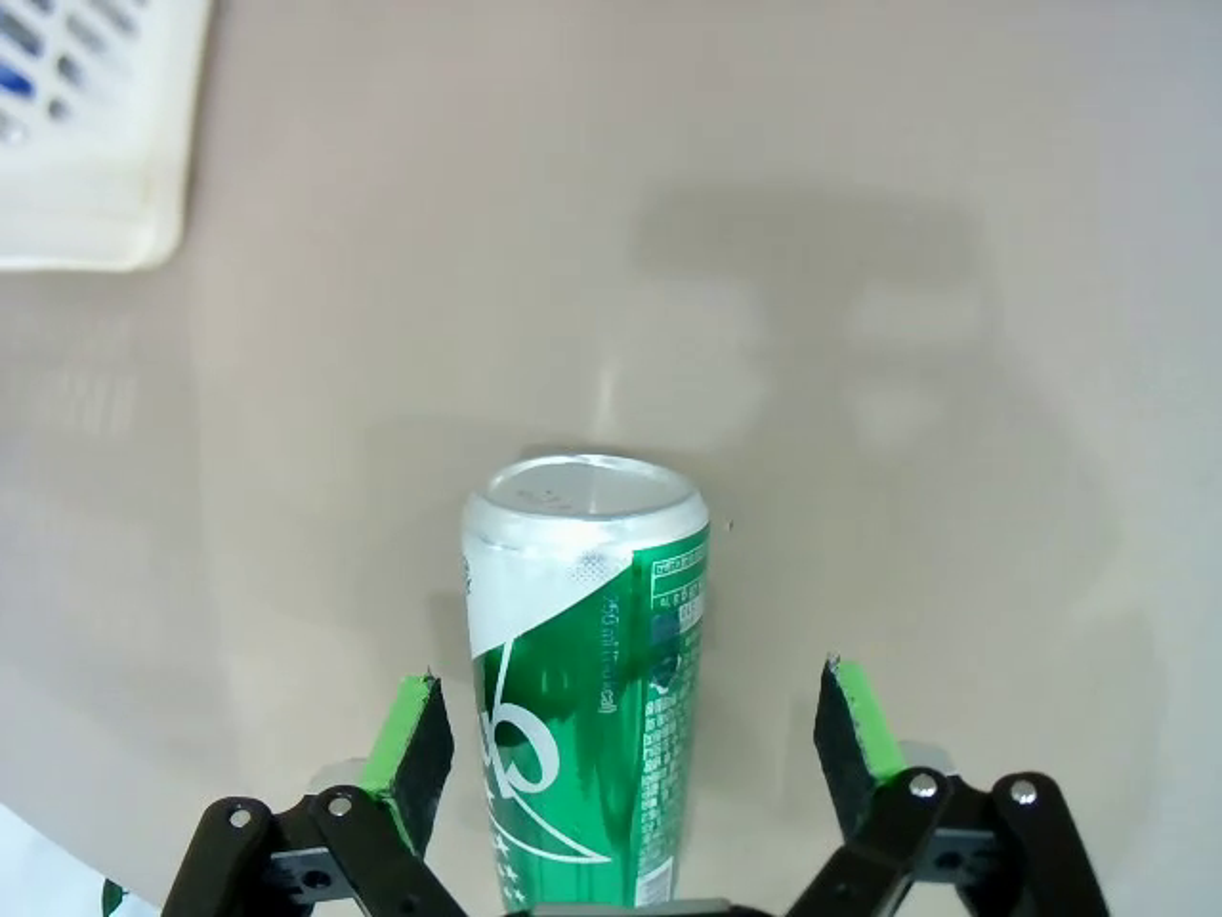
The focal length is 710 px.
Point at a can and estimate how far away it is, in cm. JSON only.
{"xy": [583, 545], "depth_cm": 13.6}
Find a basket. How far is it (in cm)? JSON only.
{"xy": [100, 75], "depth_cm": 15.0}
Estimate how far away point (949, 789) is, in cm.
9.1
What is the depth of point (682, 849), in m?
0.208
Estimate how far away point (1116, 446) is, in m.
0.153
